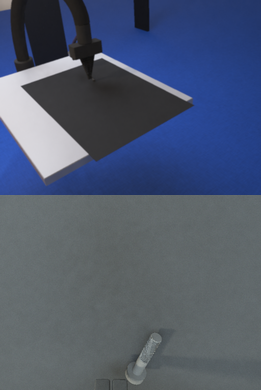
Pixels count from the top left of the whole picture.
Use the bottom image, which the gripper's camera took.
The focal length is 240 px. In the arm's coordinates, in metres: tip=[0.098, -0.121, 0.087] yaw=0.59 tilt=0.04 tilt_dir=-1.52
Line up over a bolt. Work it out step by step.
Bolt: at (137, 368)
Where the gripper would land: (111, 355)
Offset right in the picture ≈ 0.014 m
Offset up in the picture ≈ 0.001 m
Picture right, in the arm's axes = (cos(yaw), sin(yaw)) = (cos(0.59), sin(0.59)) = (0.831, 0.556)
Picture up, in the arm's axes = (-sin(yaw), cos(yaw)) = (-0.556, 0.831)
Move = offset right * picture right + offset up * picture up = 0.014 * (0.831, 0.556) + 0.001 * (-0.556, 0.831) = (0.011, 0.009) m
Goal = tip + move = (0.098, -0.121) + (0.011, 0.009) = (0.109, -0.112) m
Distance to move = sqrt(0.011^2 + 0.009^2) = 0.014 m
Lined up before moving (within 0.02 m)? 0.014 < 0.02, so yes
